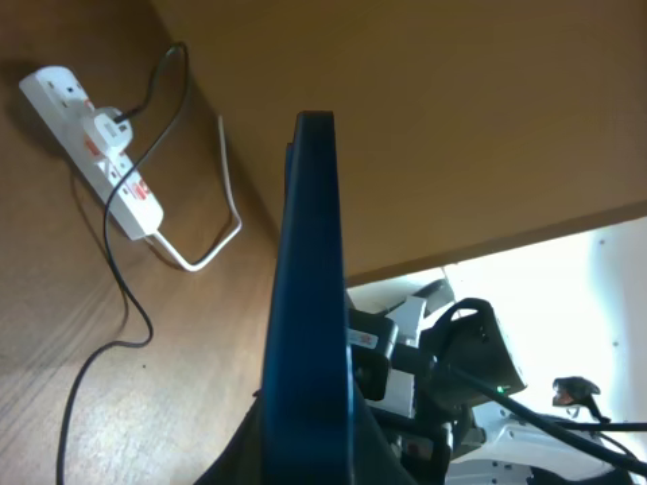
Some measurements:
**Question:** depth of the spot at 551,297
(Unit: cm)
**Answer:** 281.2

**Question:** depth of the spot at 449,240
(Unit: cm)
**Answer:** 94.6

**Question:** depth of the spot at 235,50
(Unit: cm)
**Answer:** 80.0

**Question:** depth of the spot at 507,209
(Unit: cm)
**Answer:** 89.2

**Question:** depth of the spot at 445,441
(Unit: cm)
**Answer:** 23.9

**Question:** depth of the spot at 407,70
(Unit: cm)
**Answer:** 77.8

